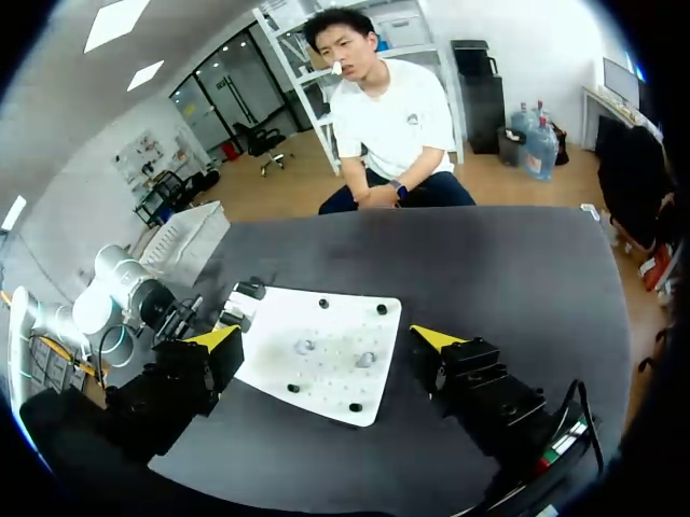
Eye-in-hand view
Between pixel 371,289 and pixel 317,130, the one closer to the camera is pixel 371,289.
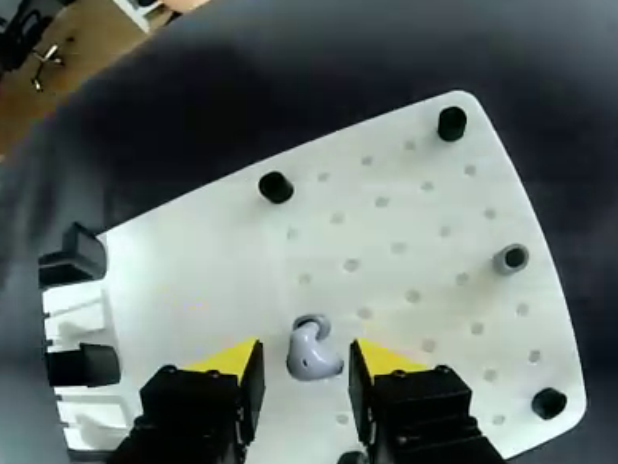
Between pixel 168,11 and pixel 171,55, the one closer to the camera is pixel 171,55.
